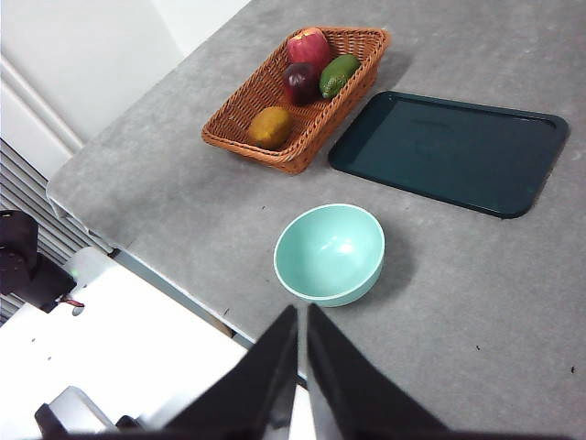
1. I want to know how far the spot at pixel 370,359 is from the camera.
40.4 centimetres
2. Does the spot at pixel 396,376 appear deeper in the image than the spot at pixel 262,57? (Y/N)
N
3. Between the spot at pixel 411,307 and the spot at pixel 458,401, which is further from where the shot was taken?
the spot at pixel 411,307
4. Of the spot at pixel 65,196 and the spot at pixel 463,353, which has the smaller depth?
the spot at pixel 463,353
